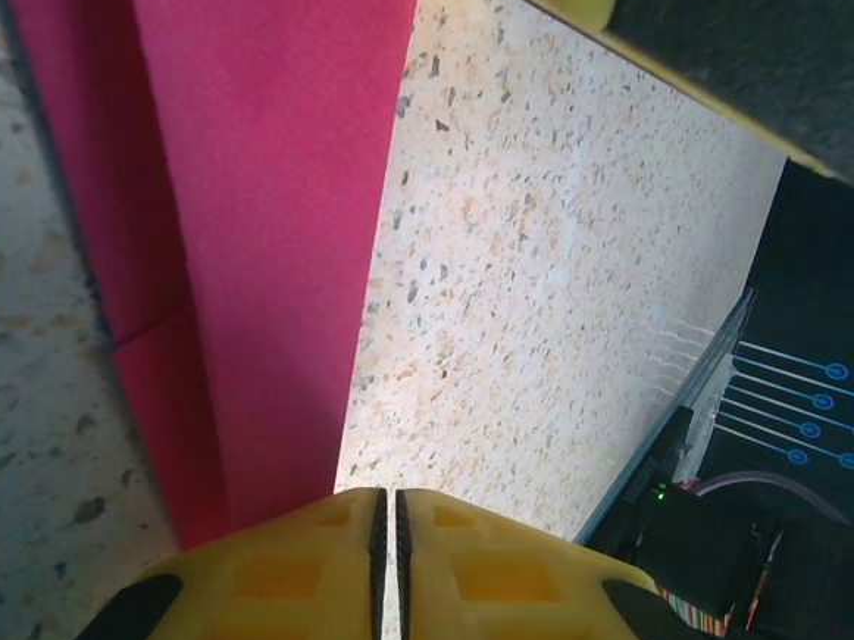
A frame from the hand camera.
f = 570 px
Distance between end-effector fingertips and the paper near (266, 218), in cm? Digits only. 5.2
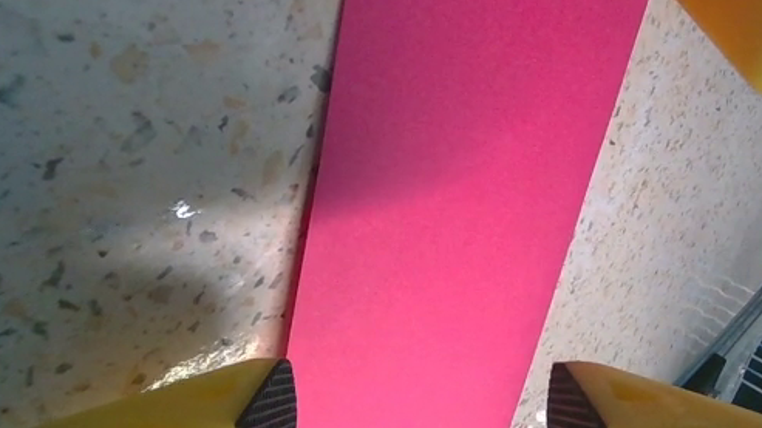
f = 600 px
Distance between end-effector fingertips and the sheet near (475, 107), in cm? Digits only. 5.3
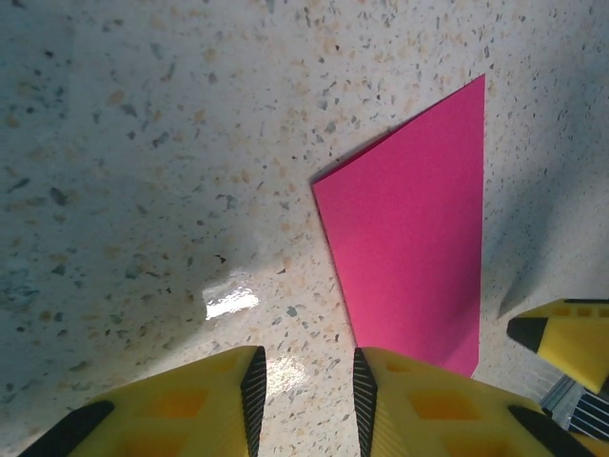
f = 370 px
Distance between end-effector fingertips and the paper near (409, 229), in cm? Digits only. 7.5
